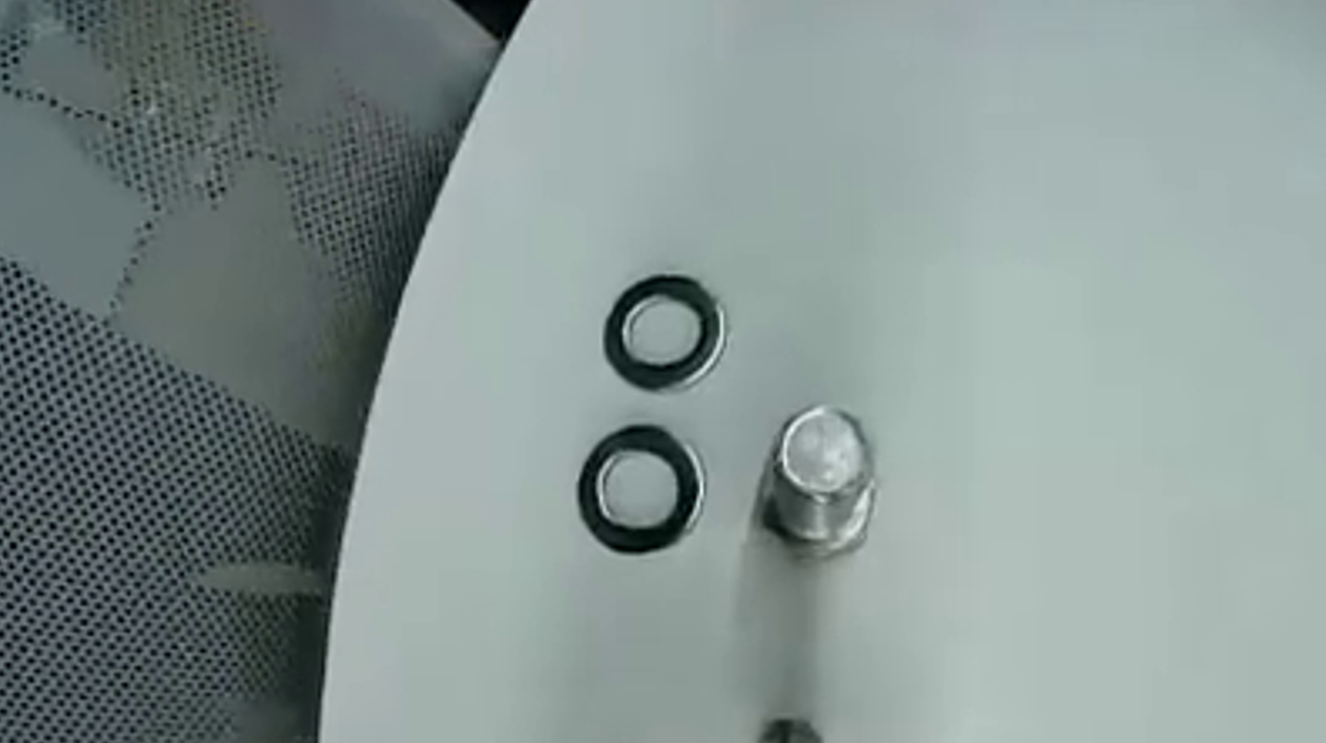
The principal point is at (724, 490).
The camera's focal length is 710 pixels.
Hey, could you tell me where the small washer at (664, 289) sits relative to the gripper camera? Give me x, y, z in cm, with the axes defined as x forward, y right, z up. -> (20.4, -2.9, 5.7)
